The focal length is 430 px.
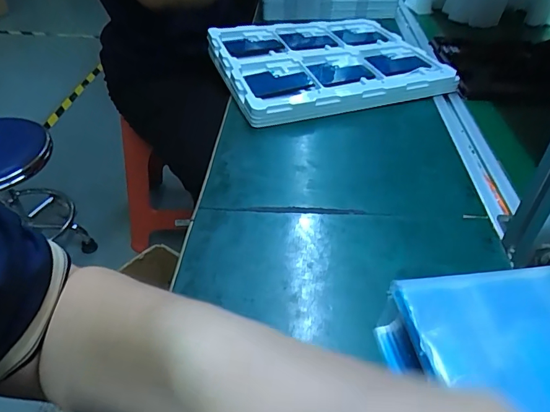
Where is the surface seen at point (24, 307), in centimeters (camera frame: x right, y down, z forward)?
(-13.7, 5.5, 23.2)

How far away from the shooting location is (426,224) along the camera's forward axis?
42.0 centimetres

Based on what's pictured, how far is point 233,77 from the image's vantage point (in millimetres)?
617

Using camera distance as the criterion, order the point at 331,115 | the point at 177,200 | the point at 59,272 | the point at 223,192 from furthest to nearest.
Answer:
the point at 177,200, the point at 331,115, the point at 223,192, the point at 59,272

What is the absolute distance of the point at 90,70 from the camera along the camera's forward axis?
2.368m

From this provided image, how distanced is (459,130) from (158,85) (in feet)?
2.402

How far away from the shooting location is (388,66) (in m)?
0.640

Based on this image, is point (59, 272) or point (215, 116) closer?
point (59, 272)

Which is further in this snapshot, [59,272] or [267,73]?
[267,73]

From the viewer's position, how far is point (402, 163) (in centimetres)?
50.3

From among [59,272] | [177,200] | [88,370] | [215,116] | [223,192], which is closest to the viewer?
[88,370]

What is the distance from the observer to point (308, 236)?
0.405 meters

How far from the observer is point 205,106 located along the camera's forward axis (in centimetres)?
103.6

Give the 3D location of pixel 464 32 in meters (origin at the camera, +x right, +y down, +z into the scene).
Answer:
(0.372, -0.340, 0.832)

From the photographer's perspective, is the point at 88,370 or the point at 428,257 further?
the point at 428,257

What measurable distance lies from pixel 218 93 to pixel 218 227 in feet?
2.101

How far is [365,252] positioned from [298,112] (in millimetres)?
246

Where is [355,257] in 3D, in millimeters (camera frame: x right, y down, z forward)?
(74, 47, 389)

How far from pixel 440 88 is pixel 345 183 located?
266 millimetres

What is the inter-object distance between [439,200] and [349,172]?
10.0cm

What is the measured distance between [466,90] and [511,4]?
0.336 meters

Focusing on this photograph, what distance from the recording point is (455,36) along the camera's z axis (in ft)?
2.722

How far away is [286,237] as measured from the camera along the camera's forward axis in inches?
16.11
